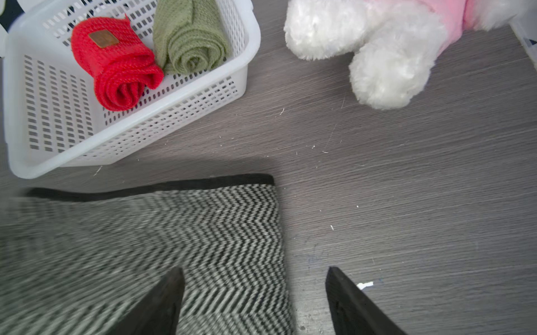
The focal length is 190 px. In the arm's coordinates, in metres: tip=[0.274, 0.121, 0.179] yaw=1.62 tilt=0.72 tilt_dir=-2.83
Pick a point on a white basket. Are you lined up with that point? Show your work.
White basket: at (62, 130)
Where the gripper would land if it went straight down: (290, 238)
Offset right in the picture: about -0.338 m
Offset up in the picture: about 0.145 m
Picture right, in the arm's axes = (cos(yaw), sin(yaw)) = (cos(1.62), sin(1.62)) = (-0.049, 0.999)
Picture up, in the arm's axes = (-sin(yaw), cos(yaw)) = (-0.999, -0.049)
Move = offset right * picture right + offset up * picture up = -0.338 * (-0.049, 0.999) + 0.145 * (-0.999, -0.049) = (-0.128, -0.345) m
Target = tip + move = (0.274, 0.121) + (-0.128, -0.345) = (0.146, -0.224) m
Distance to move = sqrt((-0.128)^2 + (-0.345)^2) = 0.368 m
Lined up (within 0.02 m)? 0.368 >= 0.02, so no
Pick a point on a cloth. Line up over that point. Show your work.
Cloth: at (122, 67)
Where the gripper would land if it went straight down: (290, 238)
Offset right in the picture: about -0.229 m
Offset up in the picture: about 0.222 m
Picture right, in the arm's axes = (cos(yaw), sin(yaw)) = (cos(1.62), sin(1.62)) = (-0.049, 0.999)
Picture up, in the arm's axes = (-sin(yaw), cos(yaw)) = (-0.999, -0.049)
Move = offset right * picture right + offset up * picture up = -0.229 * (-0.049, 0.999) + 0.222 * (-0.999, -0.049) = (-0.211, -0.240) m
Target = tip + move = (0.274, 0.121) + (-0.211, -0.240) = (0.063, -0.119) m
Distance to move = sqrt((-0.211)^2 + (-0.240)^2) = 0.320 m
Lined up to begin with (within 0.02 m)? 0.320 >= 0.02, so no
